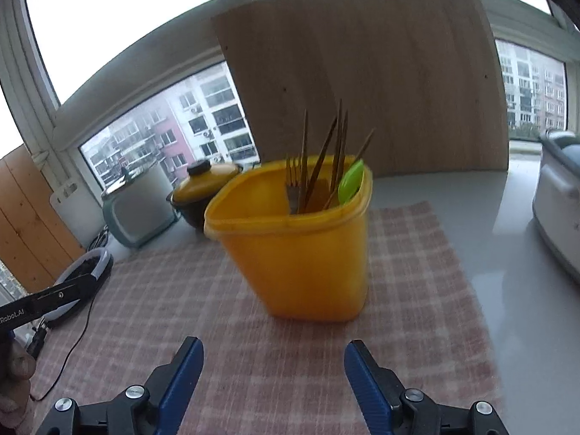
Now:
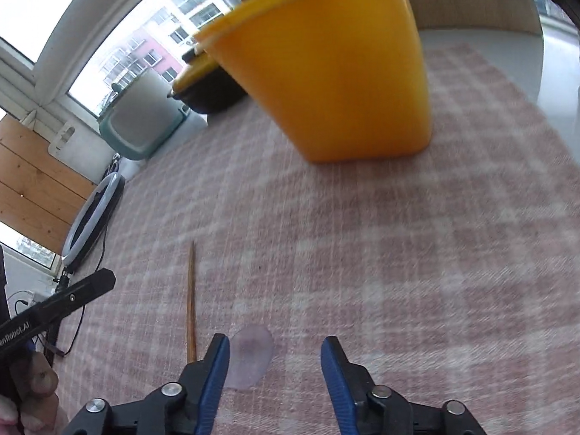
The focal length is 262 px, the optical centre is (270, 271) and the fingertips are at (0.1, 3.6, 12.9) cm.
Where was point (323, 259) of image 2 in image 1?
[267, 391]
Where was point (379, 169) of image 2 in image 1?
[317, 332]
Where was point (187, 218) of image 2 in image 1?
[170, 330]
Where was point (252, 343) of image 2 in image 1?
out of view
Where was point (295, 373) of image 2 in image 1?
out of view
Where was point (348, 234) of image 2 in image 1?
[286, 378]
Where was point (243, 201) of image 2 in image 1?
[216, 332]
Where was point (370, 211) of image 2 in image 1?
[304, 363]
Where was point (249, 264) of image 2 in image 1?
[216, 383]
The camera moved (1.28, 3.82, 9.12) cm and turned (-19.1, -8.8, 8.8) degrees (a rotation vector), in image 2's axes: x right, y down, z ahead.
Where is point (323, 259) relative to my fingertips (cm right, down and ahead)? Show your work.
In image 1: (267, 391)
Lens distortion: too large to triangulate
Estimated depth ≈ 16.8 cm
Right of the camera = (x - centre x) · depth / focal length = (323 - 270) · 16.8 / 262 = 3.4 cm
Down from the camera = (y - centre y) · depth / focal length = (259 - 271) · 16.8 / 262 = -0.8 cm
Offset = (right, down, depth) - fingertips = (3.4, -0.8, 16.8) - (0.1, 3.6, 12.9) = (3.3, -4.4, 3.9) cm
Would the fingertips close on that exact spot? no
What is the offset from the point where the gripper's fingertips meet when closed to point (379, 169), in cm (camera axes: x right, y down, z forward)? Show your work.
In image 1: (317, 332)
Lens distortion: too large to triangulate
Estimated depth ≈ 17.2 cm
Right of the camera ≈ 8.1 cm
Down from the camera ≈ -7.6 cm
Offset = (right, down, depth) - fingertips = (8.1, -7.6, 17.2) - (0.1, 3.6, 12.9) = (8.0, -11.2, 4.3) cm
Would the fingertips close on that exact spot? no
